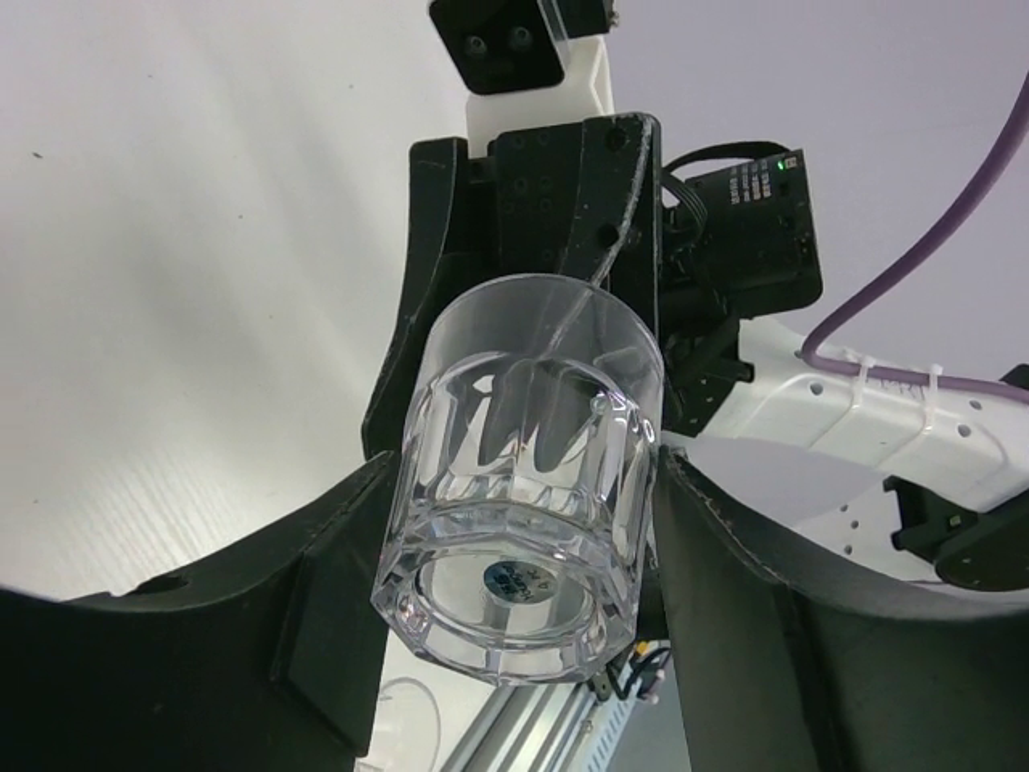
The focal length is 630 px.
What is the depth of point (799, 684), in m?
0.06
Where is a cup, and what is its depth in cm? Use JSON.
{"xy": [523, 483], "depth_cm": 11.2}
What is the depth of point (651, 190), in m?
0.20
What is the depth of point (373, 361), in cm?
49.1
